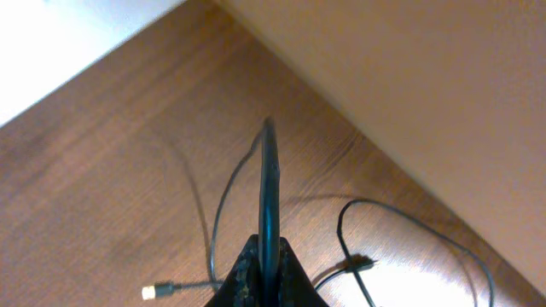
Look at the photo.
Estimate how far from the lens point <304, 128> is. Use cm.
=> 47.4 cm.
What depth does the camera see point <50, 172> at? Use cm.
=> 41.6 cm.
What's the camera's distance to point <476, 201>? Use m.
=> 0.401 m.
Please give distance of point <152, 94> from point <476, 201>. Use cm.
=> 53.3 cm.
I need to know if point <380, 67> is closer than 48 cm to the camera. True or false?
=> True.
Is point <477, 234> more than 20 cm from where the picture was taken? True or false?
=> True.
